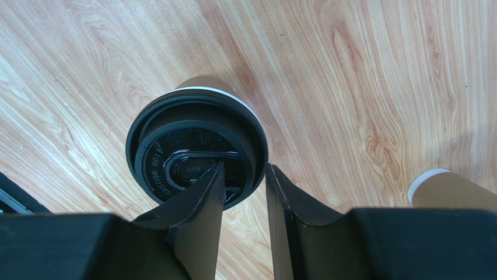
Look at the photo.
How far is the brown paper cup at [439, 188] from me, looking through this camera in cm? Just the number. 28.9
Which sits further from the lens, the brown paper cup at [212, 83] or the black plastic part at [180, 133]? brown paper cup
